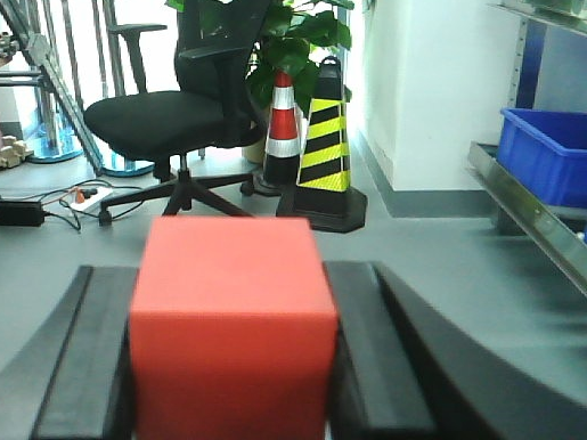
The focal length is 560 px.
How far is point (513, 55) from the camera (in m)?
1.771
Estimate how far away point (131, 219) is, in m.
2.121
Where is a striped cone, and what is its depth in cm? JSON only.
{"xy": [323, 195], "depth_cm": 200.9}
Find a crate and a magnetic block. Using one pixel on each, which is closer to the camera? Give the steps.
Crate: at (544, 144), depth ≈ 143.3 cm
Magnetic block: at (235, 315), depth ≈ 8.0 cm
Depths: 8.0 < 143.3
Closer to the camera: magnetic block
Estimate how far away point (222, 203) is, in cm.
195.9
